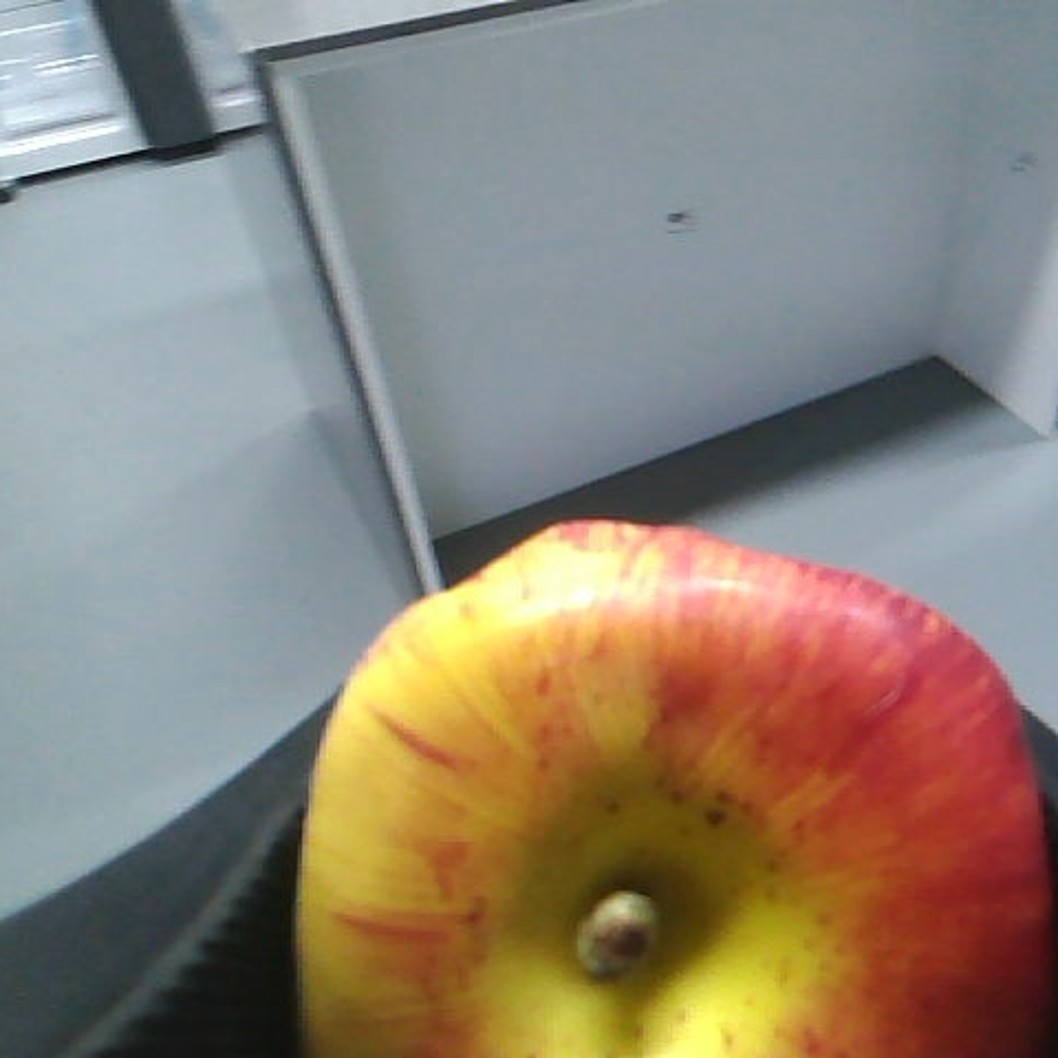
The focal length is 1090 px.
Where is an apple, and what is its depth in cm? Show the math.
Location: (668, 792)
Endpoints: (311, 790), (1037, 790)
Size in pixels = 1037 - 311 = 726 px
True size ~ 6.2 cm
Distance = focal length * true size / size in pixels = 1090 * 6.2 / 726 = 9.3 cm
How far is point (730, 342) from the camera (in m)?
1.889
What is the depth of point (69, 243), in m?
2.663
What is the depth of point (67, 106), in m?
2.903
